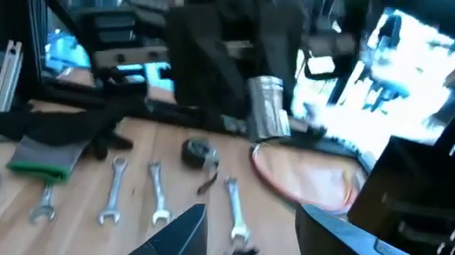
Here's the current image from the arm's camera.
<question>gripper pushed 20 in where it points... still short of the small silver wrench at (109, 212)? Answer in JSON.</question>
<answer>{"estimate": false}</answer>
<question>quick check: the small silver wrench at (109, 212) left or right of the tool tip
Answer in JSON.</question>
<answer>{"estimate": "left"}</answer>
